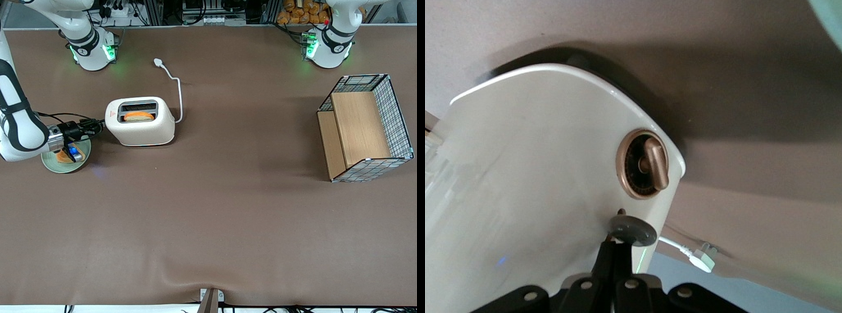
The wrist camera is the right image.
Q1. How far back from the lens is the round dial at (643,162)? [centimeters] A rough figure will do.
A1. roughly 18 centimeters

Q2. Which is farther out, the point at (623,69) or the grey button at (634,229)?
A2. the point at (623,69)

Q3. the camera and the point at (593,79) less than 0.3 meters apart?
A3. yep

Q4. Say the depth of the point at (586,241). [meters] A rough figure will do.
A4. roughly 0.16 meters

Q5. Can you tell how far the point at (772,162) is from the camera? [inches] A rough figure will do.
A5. roughly 8 inches

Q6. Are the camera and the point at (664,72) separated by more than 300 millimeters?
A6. nope

